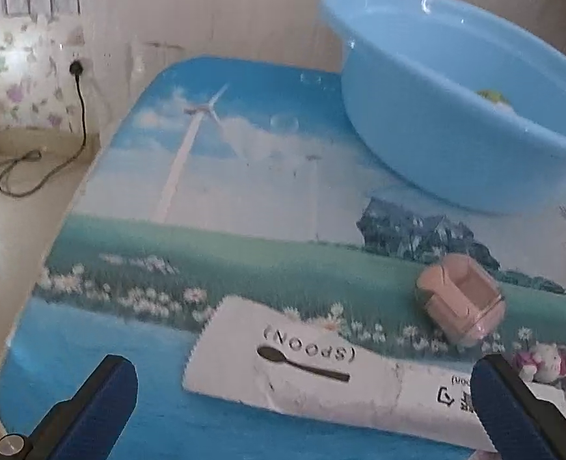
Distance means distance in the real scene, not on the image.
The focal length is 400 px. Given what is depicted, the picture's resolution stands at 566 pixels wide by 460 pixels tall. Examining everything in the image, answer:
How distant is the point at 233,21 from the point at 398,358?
0.71m

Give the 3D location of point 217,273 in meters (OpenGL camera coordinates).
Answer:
(-0.034, -0.022, -0.204)

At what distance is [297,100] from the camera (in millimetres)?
322

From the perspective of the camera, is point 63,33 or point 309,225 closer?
point 309,225

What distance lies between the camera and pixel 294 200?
0.802ft

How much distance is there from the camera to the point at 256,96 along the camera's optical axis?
1.047 ft

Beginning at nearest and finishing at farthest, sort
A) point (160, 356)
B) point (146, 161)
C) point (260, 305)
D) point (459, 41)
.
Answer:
point (160, 356)
point (260, 305)
point (146, 161)
point (459, 41)

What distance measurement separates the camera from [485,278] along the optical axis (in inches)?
7.35

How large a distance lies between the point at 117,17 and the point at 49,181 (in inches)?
19.44

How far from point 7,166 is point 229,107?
3.347 feet

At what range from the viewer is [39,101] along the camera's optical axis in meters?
0.87

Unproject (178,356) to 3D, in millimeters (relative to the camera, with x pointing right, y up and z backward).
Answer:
(-48, -57, -172)

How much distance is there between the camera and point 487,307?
175mm

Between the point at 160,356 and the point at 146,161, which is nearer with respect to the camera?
the point at 160,356

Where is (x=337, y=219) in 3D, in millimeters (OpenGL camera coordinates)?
(32, 6, -238)

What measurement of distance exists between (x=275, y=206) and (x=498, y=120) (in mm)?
135

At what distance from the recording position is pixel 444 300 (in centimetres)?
18.0

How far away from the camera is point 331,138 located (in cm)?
29.2

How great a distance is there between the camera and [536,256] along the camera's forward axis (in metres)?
0.24

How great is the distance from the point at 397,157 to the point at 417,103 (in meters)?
0.05

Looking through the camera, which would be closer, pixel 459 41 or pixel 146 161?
pixel 146 161

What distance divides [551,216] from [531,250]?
58mm

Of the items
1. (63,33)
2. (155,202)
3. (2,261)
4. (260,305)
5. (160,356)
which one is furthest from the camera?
(2,261)
